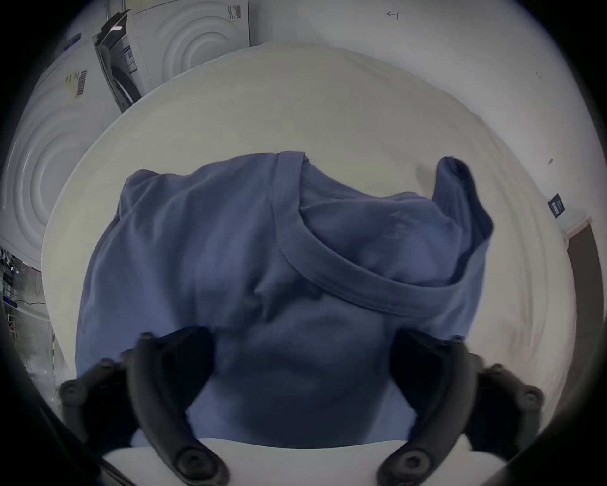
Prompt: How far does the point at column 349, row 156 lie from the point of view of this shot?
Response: 133 mm

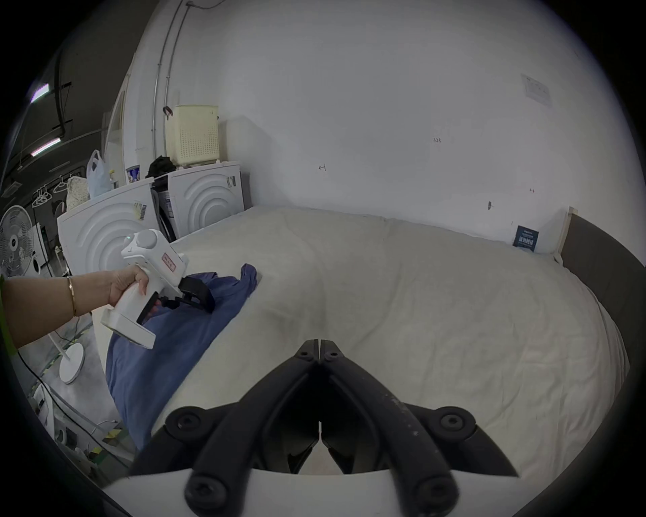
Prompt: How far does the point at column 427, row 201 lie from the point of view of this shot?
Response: 897 mm

